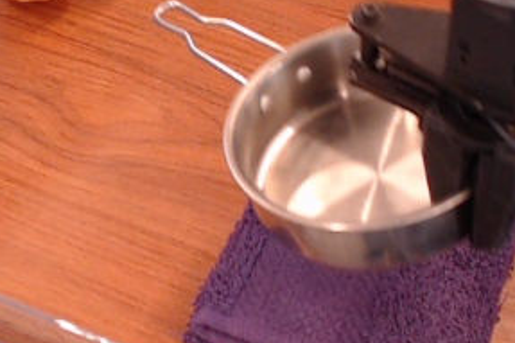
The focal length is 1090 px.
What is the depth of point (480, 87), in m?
0.303
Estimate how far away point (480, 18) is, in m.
0.286
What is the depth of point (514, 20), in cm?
27.8
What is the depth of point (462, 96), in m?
0.309
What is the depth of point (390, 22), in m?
0.328
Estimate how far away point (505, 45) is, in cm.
28.6
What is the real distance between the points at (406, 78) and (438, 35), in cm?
2.0
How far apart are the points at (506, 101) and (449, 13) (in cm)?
4.1
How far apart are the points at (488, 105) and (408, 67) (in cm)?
4.3
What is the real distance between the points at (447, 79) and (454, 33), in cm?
1.9
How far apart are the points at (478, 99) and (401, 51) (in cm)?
2.9
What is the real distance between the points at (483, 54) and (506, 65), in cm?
0.7
